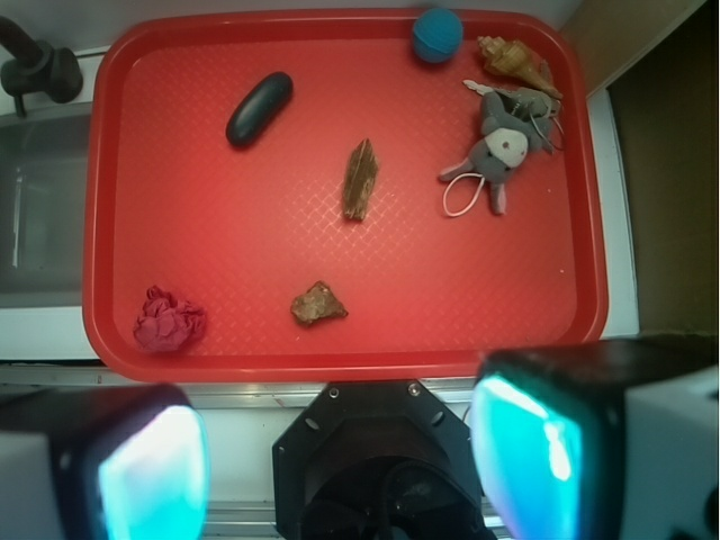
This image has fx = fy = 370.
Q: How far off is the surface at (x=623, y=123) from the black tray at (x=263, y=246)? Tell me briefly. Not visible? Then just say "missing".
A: missing
Q: Find the red tray and give the pixel. Not visible? Then just say "missing".
A: (x=225, y=248)
